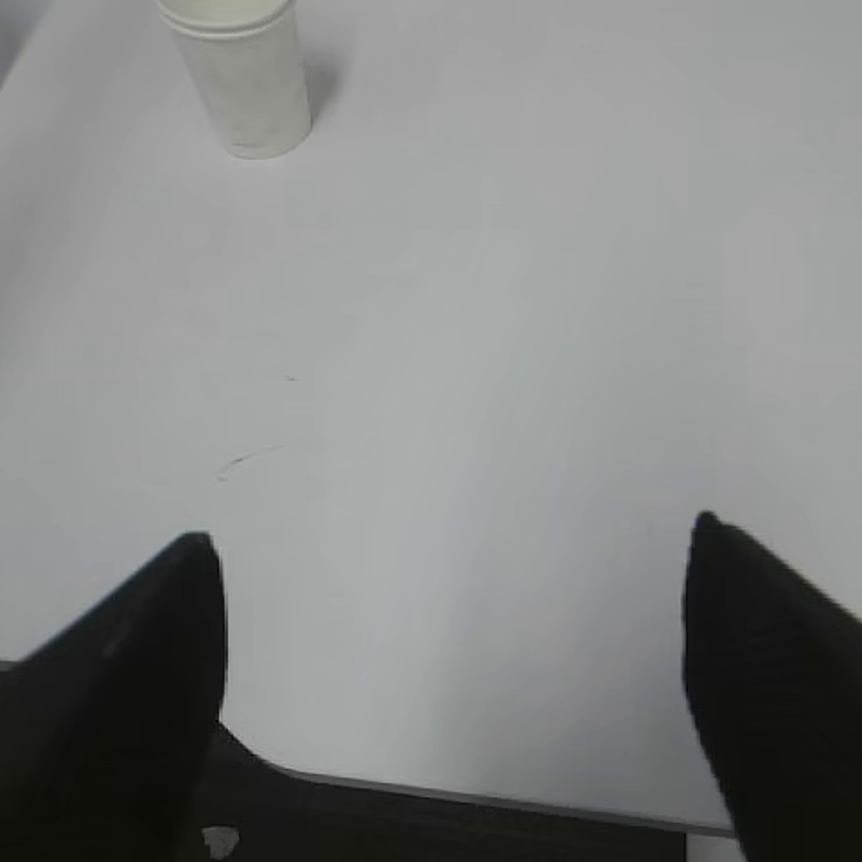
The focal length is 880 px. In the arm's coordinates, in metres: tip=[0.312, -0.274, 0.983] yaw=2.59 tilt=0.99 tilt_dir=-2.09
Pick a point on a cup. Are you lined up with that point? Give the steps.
Cup: at (245, 74)
Where the gripper would land if lowered straight down: (473, 813)
Error right in the image: about -0.103 m
Error up in the image: about 0.329 m
Image right, in the arm's axes = (cos(yaw), sin(yaw)) = (cos(2.59), sin(2.59)) = (-0.852, 0.524)
Image up, in the arm's axes = (-sin(yaw), cos(yaw)) = (-0.524, -0.852)
Move = error right * image right + error up * image up = -0.103 * (-0.852, 0.524) + 0.329 * (-0.524, -0.852) = (-0.085, -0.334) m
New position = tip + move = (0.312, -0.274) + (-0.085, -0.334) = (0.227, -0.608) m
Distance to move = sqrt((-0.085)^2 + (-0.334)^2) = 0.345 m
Lined up (within 0.02 m)? 0.345 >= 0.02, so no
